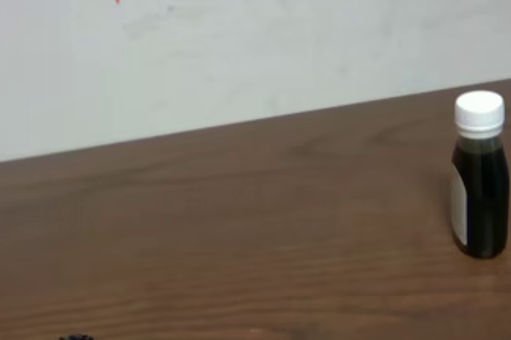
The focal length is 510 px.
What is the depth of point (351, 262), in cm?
37.6
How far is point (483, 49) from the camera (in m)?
0.588
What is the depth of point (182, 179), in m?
0.523
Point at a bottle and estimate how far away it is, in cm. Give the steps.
Location: (480, 184)
Endpoints: (452, 174), (507, 174)
Apparent span = 507 - 452 = 55 px
Actual span ≈ 3.5 cm
Depth = focal length · actual span / apparent span = 510 · 3.5 / 55 = 32.5 cm
